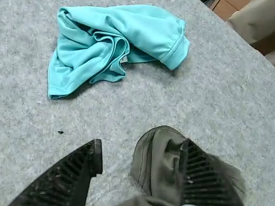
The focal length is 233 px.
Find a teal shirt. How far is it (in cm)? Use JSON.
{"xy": [112, 38], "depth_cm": 31.1}
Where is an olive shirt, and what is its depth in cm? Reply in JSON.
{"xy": [163, 156], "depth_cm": 25.9}
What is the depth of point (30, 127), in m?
0.283
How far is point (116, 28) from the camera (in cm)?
31.3
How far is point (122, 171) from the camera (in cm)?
27.6
